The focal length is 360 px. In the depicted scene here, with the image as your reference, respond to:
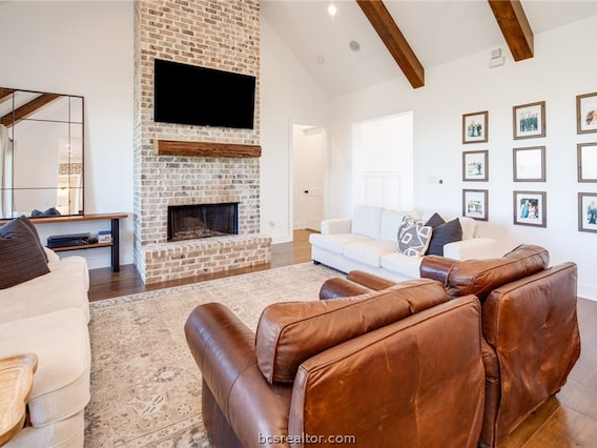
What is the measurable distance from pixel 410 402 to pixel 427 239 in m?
2.89

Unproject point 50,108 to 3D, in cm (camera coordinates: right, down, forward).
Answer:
(-303, -141, 447)

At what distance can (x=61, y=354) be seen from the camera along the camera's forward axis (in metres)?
1.61

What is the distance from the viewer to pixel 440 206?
17.0 ft

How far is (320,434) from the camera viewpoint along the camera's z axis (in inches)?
37.2

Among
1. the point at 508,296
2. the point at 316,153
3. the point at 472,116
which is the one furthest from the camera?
the point at 316,153

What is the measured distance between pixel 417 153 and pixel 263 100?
112 inches

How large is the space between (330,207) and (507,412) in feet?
20.0

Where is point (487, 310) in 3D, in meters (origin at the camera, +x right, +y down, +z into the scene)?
(0.82, 0.38, 1.54)

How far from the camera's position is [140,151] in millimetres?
4585

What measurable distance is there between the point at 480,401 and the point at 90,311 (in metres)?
3.27

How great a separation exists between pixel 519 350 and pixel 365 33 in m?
4.99

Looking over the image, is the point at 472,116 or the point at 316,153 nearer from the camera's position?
the point at 472,116

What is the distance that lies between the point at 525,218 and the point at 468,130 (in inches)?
53.6

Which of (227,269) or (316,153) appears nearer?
(227,269)

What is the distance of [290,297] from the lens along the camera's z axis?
3755mm

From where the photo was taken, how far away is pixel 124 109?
4.93 m

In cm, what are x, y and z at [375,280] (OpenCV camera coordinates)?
(48, 35, 222)

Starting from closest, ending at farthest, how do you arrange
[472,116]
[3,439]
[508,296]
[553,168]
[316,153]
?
[3,439]
[508,296]
[553,168]
[472,116]
[316,153]

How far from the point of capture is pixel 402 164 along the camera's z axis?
6899 mm

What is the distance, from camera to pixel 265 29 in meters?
6.27

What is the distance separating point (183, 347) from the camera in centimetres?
267

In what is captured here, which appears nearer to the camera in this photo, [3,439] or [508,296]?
[3,439]
